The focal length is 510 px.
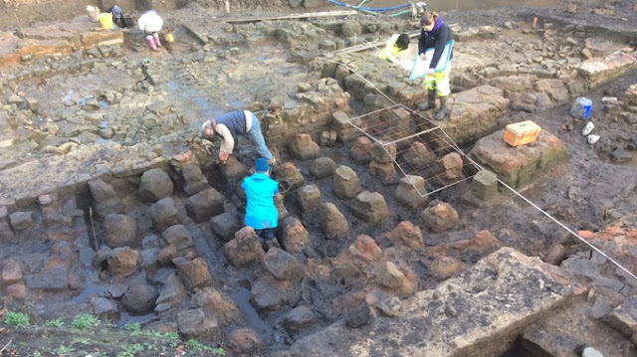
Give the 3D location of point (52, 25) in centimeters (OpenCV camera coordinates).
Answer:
(-548, -316, 1054)

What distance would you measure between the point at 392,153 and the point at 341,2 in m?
8.14

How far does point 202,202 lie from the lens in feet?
20.5

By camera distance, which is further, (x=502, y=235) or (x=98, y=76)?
(x=98, y=76)

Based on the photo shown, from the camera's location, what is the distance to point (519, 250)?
579cm

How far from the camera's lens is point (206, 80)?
29.9 ft

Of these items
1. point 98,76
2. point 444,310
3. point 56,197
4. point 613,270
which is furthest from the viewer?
point 98,76

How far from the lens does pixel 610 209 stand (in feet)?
20.9

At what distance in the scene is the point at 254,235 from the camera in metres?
5.57

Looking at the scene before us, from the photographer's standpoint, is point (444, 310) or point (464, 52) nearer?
point (444, 310)

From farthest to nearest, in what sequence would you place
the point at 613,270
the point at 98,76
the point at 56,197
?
the point at 98,76 → the point at 56,197 → the point at 613,270

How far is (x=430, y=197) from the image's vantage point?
6785mm

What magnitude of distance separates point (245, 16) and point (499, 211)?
791 centimetres

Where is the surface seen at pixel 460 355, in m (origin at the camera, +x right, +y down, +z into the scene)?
(1.15, 1.43, 4.14)

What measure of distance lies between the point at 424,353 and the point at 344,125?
13.8 feet

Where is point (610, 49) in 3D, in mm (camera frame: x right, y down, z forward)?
(6024, -2668, 10555)

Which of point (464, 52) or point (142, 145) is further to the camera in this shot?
point (464, 52)

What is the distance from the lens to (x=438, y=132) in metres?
7.45

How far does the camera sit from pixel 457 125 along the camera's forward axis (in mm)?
7508

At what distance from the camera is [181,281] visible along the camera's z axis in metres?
5.27

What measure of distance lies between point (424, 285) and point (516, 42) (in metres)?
7.92

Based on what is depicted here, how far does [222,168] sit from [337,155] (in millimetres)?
1738

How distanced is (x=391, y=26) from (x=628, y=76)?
4728 mm
